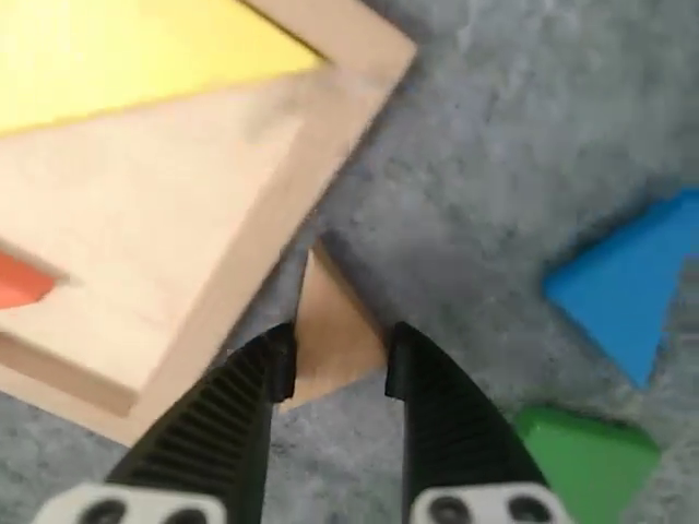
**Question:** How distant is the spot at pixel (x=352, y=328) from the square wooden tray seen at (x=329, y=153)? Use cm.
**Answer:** 4.1 cm

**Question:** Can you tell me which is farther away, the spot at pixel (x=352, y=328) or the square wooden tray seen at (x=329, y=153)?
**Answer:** the spot at pixel (x=352, y=328)

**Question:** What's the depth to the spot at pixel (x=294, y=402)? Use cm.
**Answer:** 12.3 cm

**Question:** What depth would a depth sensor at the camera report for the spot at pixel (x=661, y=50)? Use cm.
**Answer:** 8.7 cm

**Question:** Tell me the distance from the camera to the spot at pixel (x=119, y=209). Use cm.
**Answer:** 10.6 cm

